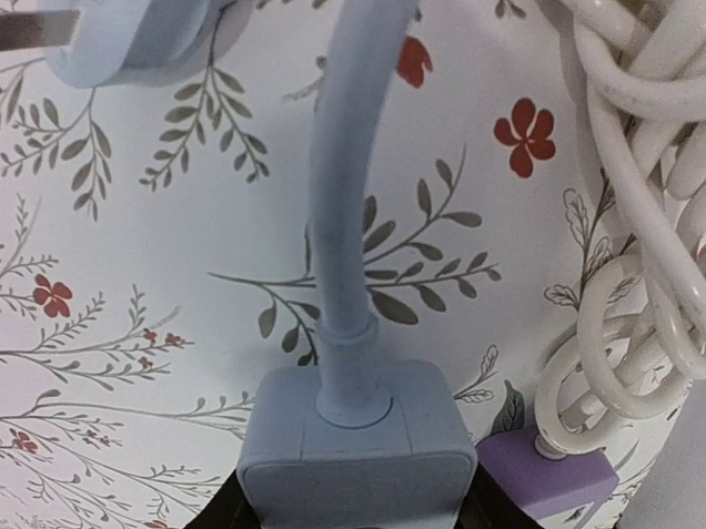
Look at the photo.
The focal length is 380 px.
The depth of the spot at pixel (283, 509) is 6.9cm.
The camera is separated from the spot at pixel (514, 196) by 8.2cm.
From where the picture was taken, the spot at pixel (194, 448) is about 10.7cm away.
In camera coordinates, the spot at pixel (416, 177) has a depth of 7.8cm.
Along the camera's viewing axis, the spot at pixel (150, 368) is 9.3cm out.
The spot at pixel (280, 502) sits 6.8cm from the camera.
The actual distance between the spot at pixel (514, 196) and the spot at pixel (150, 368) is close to 10.5cm.
